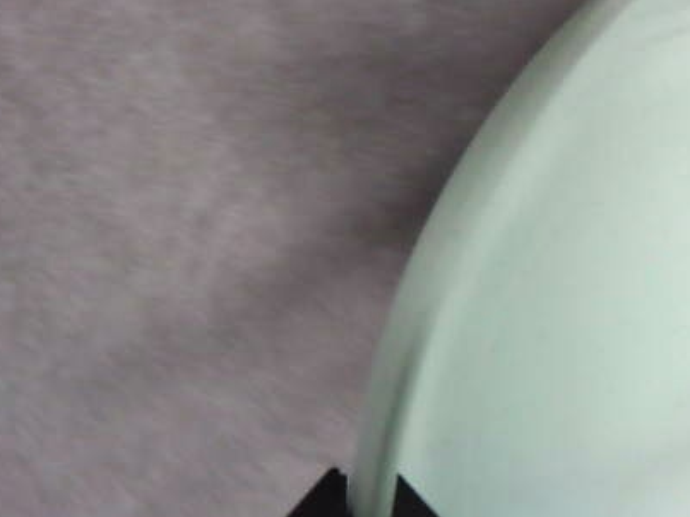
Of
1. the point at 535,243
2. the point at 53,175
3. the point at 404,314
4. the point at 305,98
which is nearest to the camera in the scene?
the point at 404,314

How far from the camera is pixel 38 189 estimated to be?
0.693ft

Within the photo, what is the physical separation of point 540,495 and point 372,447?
5.6 cm

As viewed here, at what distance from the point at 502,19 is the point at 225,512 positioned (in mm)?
180

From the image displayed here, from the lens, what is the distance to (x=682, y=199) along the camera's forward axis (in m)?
0.15

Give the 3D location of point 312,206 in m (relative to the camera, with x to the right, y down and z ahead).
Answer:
(-0.010, -0.016, 0.239)

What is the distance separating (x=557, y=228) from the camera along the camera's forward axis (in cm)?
13.5

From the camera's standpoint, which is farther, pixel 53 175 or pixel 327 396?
pixel 327 396

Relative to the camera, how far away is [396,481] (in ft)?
0.37

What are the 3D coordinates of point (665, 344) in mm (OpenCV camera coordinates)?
(65, 17, 155)

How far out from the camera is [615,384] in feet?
0.49

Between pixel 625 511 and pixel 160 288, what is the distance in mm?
139

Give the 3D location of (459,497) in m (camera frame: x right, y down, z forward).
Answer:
(0.020, 0.042, 0.134)

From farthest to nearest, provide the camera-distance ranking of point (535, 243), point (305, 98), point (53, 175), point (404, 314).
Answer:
point (305, 98)
point (53, 175)
point (535, 243)
point (404, 314)

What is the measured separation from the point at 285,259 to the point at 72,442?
83mm

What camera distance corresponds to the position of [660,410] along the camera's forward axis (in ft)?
0.52

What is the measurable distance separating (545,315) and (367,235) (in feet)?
0.37

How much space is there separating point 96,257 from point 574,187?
5.43 inches

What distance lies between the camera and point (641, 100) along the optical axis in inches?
5.32

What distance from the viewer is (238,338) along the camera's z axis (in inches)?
9.37

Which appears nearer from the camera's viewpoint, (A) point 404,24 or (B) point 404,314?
(B) point 404,314

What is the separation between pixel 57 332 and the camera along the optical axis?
21.9cm
